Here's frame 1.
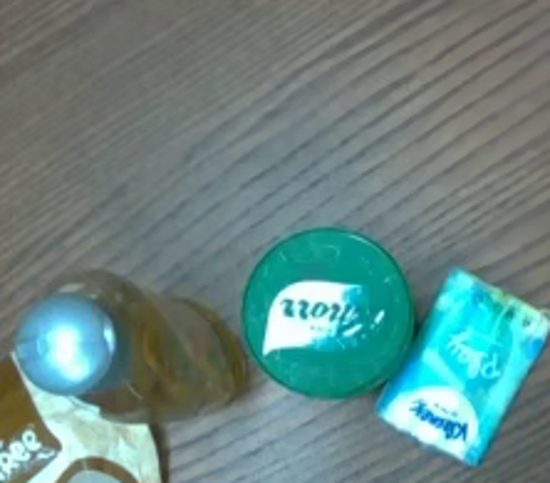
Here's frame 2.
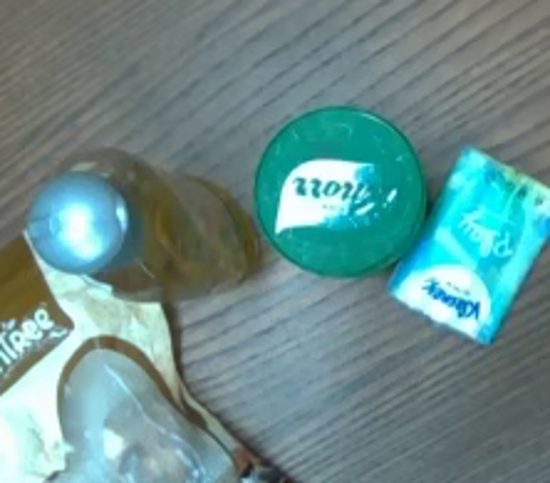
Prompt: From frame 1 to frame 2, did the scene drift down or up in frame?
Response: Up

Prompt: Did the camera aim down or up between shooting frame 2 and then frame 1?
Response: Up

